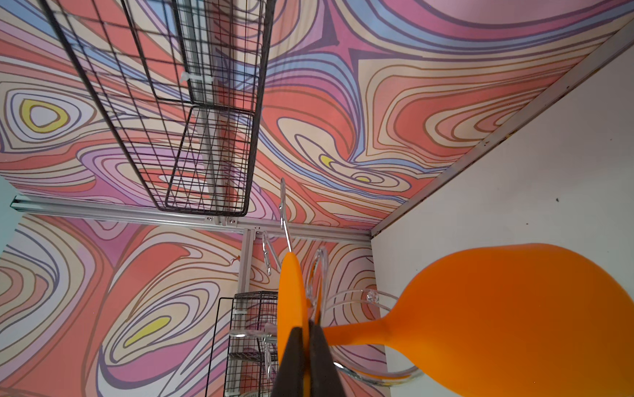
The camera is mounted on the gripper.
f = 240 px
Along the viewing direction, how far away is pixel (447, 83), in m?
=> 0.361 m
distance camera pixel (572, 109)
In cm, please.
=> 32.1 cm
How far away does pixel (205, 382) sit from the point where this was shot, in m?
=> 0.544 m
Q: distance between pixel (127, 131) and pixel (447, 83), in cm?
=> 53.7 cm
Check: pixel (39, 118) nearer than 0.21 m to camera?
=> no
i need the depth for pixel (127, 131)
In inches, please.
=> 16.8 in
